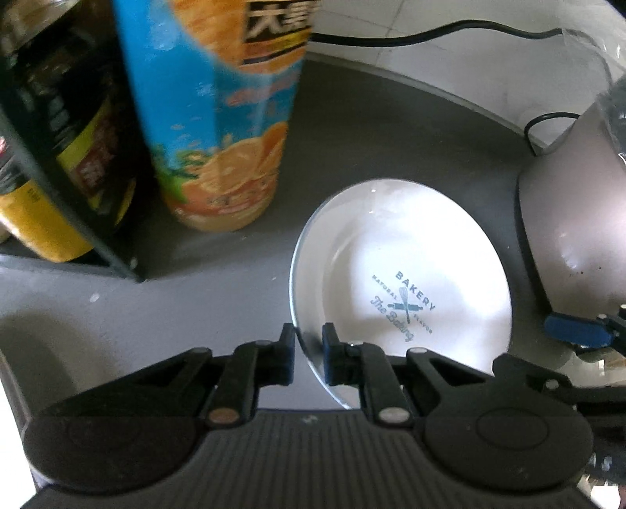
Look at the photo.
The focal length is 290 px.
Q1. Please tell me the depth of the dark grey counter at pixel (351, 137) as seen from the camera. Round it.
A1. The dark grey counter at pixel (351, 137) appears at a camera distance of 0.30 meters.

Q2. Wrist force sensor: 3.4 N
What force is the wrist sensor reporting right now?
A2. The wrist sensor is reporting a force of 3.4 N.

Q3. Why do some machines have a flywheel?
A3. A flywheel stores rotational energy and helps keep a machine's speed steady.

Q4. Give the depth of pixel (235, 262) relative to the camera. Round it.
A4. Pixel (235, 262) has a depth from the camera of 0.24 meters.

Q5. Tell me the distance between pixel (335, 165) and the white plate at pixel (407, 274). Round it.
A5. Straight-line distance, pixel (335, 165) to the white plate at pixel (407, 274): 0.14 meters.

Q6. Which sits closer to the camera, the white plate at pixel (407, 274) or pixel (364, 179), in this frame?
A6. Looking at the white plate at pixel (407, 274) and pixel (364, 179), the camera sits closer to the white plate at pixel (407, 274).

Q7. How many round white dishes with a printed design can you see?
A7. There is one round white dish with a printed design.

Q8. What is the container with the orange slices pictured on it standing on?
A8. The grey countertop

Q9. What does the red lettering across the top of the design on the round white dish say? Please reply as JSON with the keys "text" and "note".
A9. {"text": "BAKERY", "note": "The lettering is blue-grey, not red."}

